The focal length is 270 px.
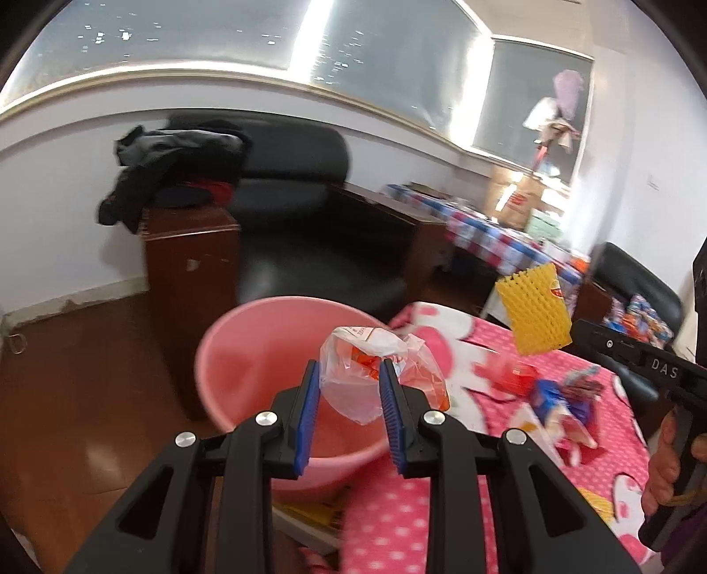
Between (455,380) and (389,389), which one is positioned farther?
(455,380)

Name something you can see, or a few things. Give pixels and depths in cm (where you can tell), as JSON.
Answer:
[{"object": "black leather armchair", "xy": [300, 198], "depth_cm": 99.5}, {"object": "crumpled clear plastic bag", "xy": [376, 375]}, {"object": "brown wooden cabinet", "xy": [190, 274], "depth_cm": 43.0}, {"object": "round pink plastic bucket", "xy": [261, 353], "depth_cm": 33.5}]

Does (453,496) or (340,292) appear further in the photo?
(340,292)

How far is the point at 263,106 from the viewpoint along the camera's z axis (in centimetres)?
88.8

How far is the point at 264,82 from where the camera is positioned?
80.2 cm

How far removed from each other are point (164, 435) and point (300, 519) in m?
0.49

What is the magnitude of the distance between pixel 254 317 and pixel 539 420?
0.39 metres

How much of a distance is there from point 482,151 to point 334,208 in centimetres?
158.4

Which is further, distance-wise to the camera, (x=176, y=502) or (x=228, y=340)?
(x=228, y=340)

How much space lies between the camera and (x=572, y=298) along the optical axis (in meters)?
0.95

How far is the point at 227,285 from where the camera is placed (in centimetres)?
49.3

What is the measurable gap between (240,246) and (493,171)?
63.31 inches

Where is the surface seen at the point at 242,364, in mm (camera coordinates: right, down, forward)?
(-133, 78, 311)

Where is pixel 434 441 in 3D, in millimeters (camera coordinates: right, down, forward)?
(24, 42, 70)

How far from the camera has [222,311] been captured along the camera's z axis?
0.51 meters

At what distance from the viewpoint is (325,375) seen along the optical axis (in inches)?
5.15

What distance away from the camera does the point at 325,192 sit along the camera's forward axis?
106.5 cm

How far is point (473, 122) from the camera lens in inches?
68.27
